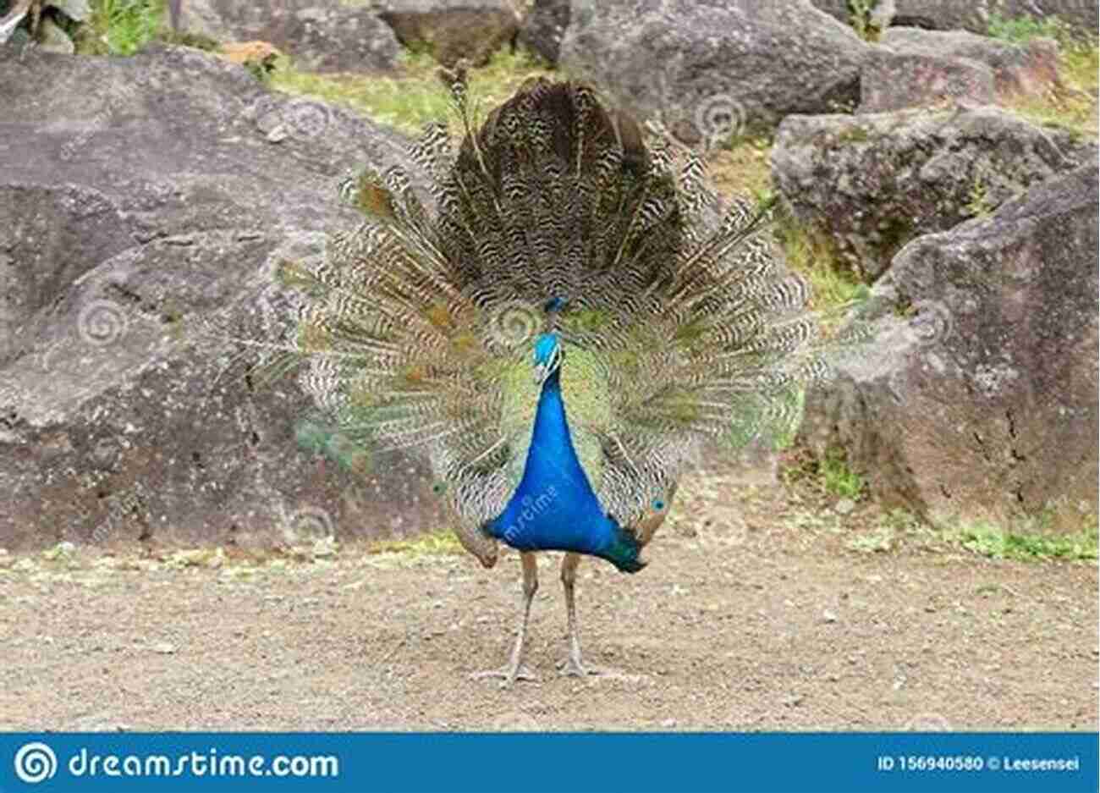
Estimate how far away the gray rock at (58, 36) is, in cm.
1123.4
